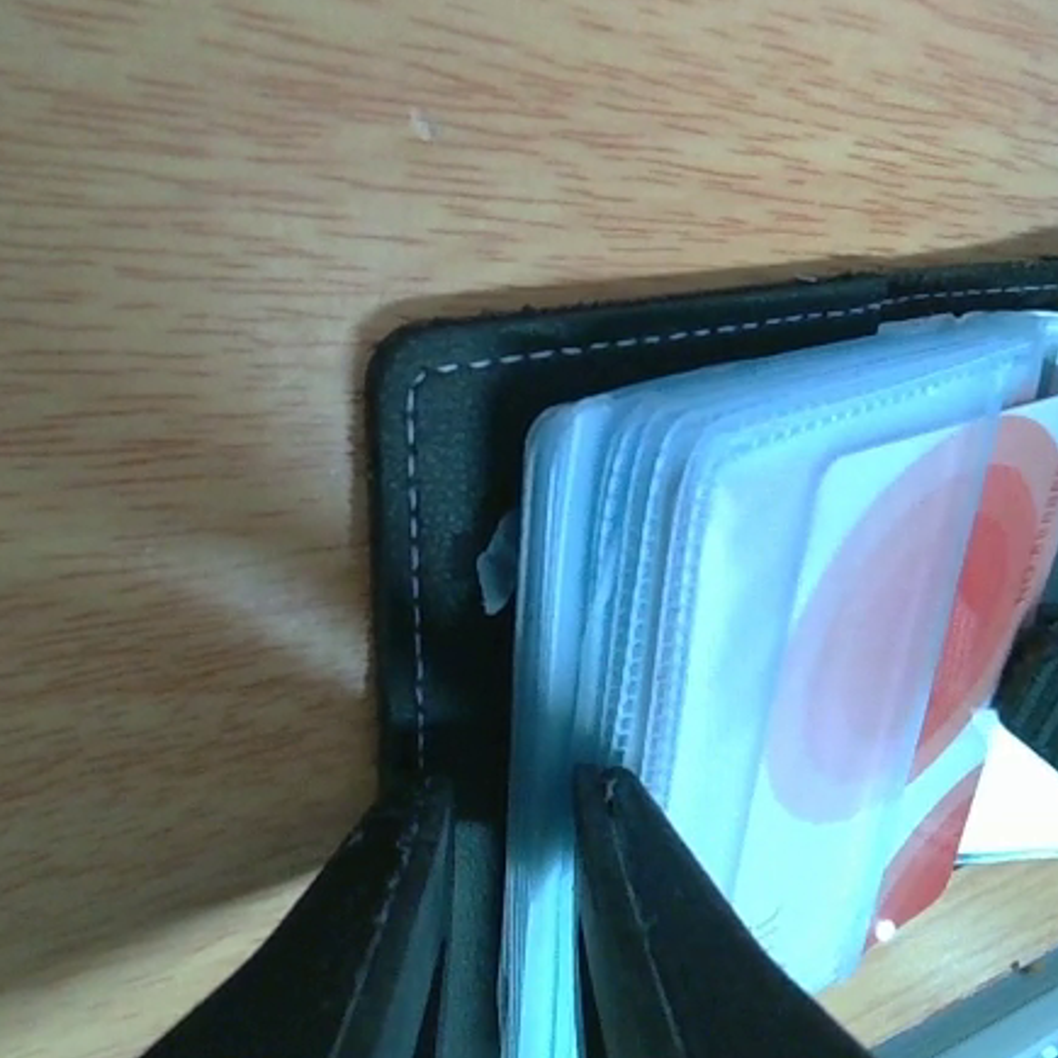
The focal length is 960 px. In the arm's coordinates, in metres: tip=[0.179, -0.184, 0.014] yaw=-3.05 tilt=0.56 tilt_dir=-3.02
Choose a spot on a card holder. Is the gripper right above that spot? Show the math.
Card holder: at (458, 387)
Going straight down, the gripper lands at: (514, 821)
Offset right in the image: about -0.003 m
Offset up in the image: about 0.044 m
Image right, in the arm's axes = (cos(yaw), sin(yaw)) = (cos(-3.05), sin(-3.05)) = (-0.996, -0.091)
Image up, in the arm's axes = (-sin(yaw), cos(yaw)) = (0.091, -0.996)
Move = offset right * image right + offset up * image up = -0.003 * (-0.996, -0.091) + 0.044 * (0.091, -0.996) = (0.007, -0.044) m
Target = tip + move = (0.179, -0.184) + (0.007, -0.044) = (0.186, -0.228) m
Distance to move = sqrt(0.007^2 + (-0.044)^2) = 0.045 m
Lined up (within 0.02 m)? 0.045 >= 0.02, so no
